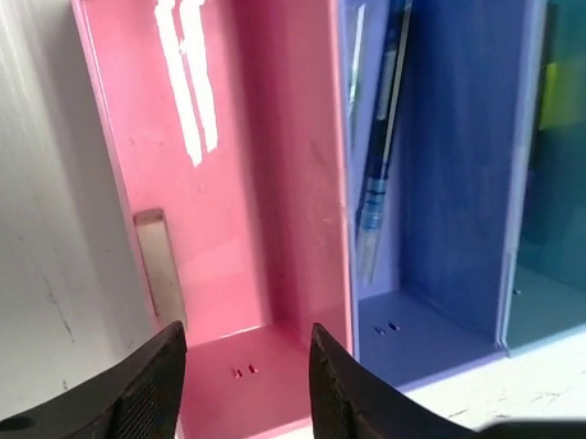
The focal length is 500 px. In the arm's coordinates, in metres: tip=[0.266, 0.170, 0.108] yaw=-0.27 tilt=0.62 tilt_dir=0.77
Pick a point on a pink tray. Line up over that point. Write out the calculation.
Pink tray: at (213, 60)
Going straight down, the gripper lands at: (185, 244)
Error right in the picture ≈ 0.015 m
Error up in the picture ≈ 0.079 m
Picture right, in the arm's axes = (cos(yaw), sin(yaw)) = (cos(-0.27), sin(-0.27)) = (0.964, -0.267)
Picture up, in the arm's axes = (-sin(yaw), cos(yaw)) = (0.267, 0.964)
Move = error right × picture right + error up × picture up = 0.015 × (0.964, -0.267) + 0.079 × (0.267, 0.964) = (0.036, 0.072) m
New position = tip + move = (0.266, 0.170) + (0.036, 0.072) = (0.302, 0.242) m
Distance to move = √(0.036² + 0.072²) = 0.080 m
Already lined up (within 0.02 m)? 0.080 ≥ 0.02, so no
